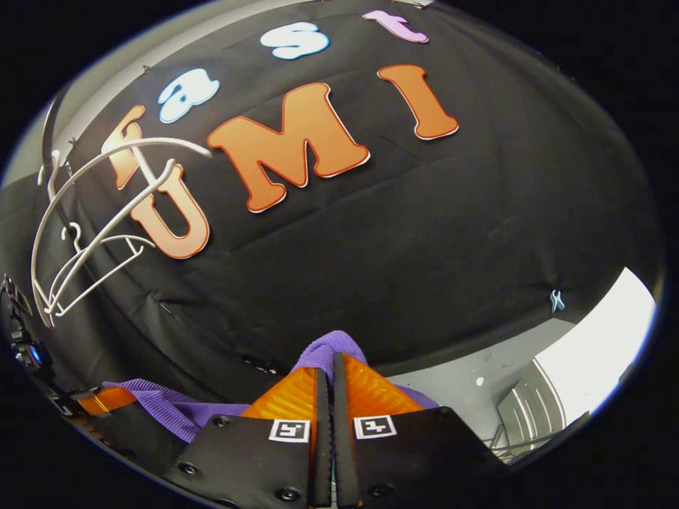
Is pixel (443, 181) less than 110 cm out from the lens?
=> Yep.
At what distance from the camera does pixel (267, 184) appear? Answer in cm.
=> I'd estimate 53.0 cm.
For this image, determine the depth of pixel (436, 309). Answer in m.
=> Maybe 0.803 m.
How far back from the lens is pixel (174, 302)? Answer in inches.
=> Close to 27.8 in.
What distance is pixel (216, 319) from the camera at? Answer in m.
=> Maybe 0.801 m.
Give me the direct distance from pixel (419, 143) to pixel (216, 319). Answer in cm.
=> Roughly 101.3 cm in a straight line.
